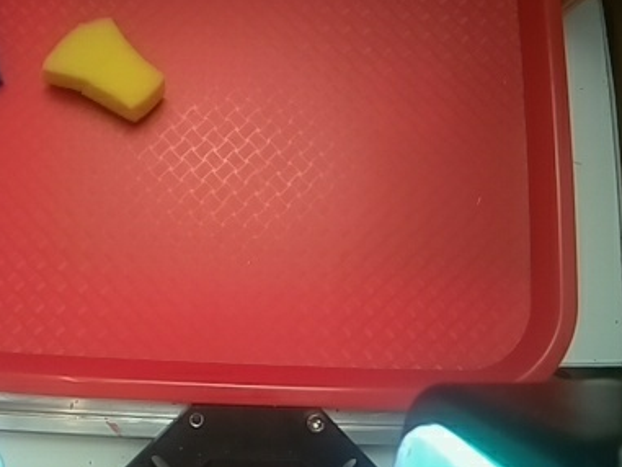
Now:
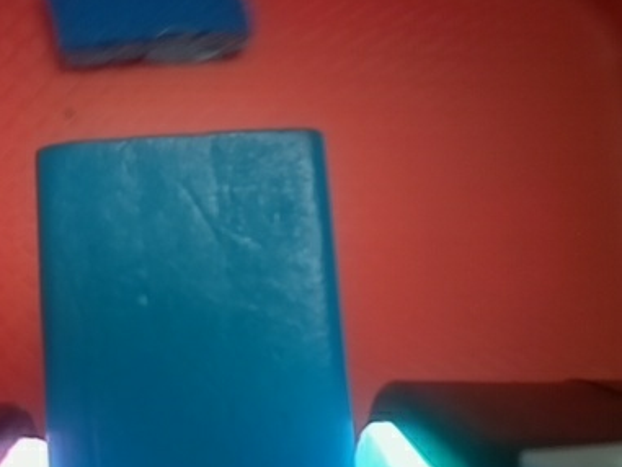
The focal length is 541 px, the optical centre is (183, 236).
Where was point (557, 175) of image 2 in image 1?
[444, 46]
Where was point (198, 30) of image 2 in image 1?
out of view
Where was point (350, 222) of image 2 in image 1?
[273, 66]
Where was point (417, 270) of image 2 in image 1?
[321, 102]
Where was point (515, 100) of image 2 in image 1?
out of view
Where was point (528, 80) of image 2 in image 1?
out of view
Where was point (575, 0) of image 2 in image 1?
out of view
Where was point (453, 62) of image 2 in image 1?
out of view
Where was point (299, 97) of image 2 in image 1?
out of view
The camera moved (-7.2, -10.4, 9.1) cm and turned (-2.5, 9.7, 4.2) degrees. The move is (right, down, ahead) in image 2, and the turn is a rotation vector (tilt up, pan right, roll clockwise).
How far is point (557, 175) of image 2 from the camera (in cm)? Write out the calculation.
In image 1: (444, 46)
Lens distortion: too large to triangulate
Depth by eye ≈ 22.1 cm
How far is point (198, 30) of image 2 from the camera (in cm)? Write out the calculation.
In image 1: out of view, so can't triangulate
Depth by eye ≈ 18.5 cm
